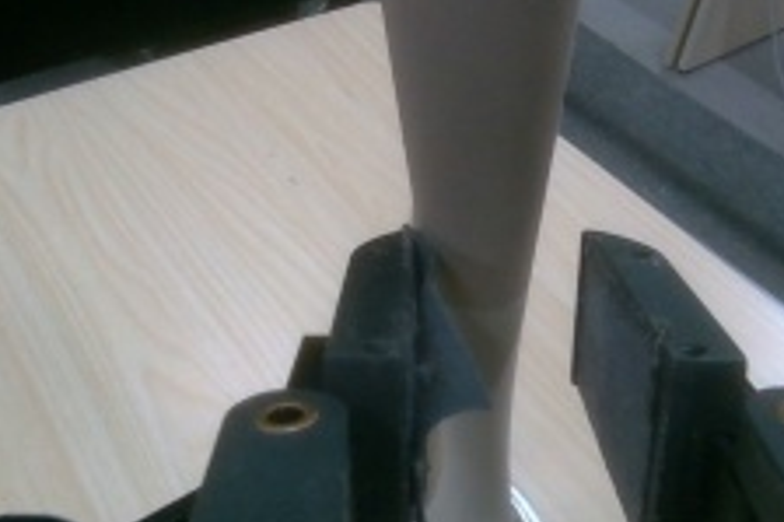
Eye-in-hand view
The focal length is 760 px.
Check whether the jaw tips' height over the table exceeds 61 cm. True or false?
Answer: False
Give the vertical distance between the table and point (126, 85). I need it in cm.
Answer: Its height is 0.0 cm.
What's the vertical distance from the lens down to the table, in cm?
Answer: The camera is at 37.5 cm.
